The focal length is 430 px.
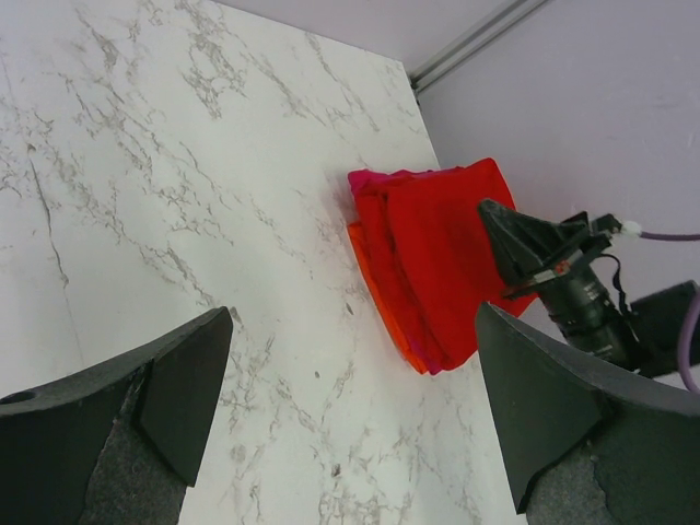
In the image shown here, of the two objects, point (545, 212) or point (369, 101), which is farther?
point (545, 212)

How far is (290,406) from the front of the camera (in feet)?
1.187

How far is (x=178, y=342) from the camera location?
10.6 centimetres

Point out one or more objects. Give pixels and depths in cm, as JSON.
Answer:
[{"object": "red shirt", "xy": [438, 246], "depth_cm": 45.7}]

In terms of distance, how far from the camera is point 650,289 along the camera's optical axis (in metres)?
0.561

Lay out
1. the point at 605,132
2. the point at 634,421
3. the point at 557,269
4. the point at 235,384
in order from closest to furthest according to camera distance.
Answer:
the point at 634,421 < the point at 235,384 < the point at 557,269 < the point at 605,132

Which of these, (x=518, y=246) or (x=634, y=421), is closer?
(x=634, y=421)

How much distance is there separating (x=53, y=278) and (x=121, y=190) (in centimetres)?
8.1

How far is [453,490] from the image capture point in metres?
0.469

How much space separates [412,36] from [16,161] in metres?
0.524

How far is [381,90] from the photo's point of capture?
0.607 m

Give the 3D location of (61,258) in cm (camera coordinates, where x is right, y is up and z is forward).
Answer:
(-19.3, 0.4, 27.9)

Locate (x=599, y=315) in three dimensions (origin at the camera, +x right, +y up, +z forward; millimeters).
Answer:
(224, -47, 392)

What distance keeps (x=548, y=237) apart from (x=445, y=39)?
39.9 centimetres

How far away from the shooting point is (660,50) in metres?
0.515

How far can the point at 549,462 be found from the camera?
0.307ft

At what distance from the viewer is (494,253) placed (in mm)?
416

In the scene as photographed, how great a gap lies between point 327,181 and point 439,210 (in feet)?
0.418
